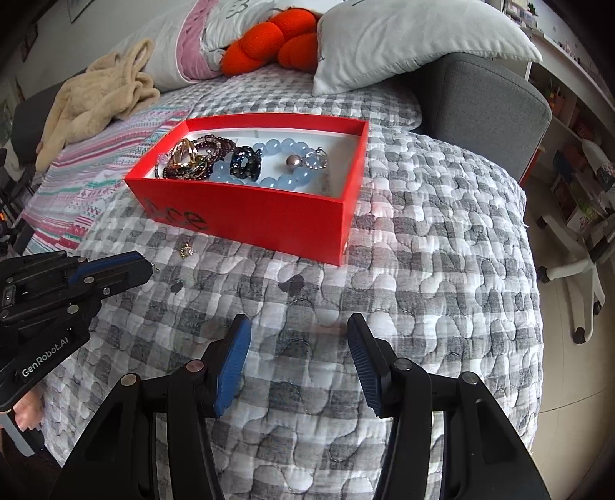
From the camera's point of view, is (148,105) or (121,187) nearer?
(121,187)

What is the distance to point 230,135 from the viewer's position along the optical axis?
0.615ft

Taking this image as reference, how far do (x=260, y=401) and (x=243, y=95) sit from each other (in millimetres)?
511

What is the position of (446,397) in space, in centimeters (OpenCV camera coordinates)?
(5.1, 4.8, 6.0)

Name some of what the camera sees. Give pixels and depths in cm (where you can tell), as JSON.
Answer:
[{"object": "grey checked quilt", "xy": [442, 250], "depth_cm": 15.5}, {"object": "office chair", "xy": [584, 265]}]

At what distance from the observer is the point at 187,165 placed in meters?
0.167

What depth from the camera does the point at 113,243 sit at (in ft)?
0.611

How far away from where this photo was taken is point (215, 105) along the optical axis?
1.265ft

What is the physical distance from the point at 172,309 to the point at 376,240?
0.154 metres

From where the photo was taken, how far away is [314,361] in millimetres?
123

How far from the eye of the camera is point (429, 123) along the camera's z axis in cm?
27.9

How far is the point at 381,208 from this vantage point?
0.586 ft

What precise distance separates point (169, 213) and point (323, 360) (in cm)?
16.2

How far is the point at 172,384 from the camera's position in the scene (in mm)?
62

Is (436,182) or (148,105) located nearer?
(436,182)

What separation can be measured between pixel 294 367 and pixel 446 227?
155mm

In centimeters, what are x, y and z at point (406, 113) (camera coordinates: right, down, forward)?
(17.4, -24.0, 30.5)

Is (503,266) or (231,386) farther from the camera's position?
(503,266)
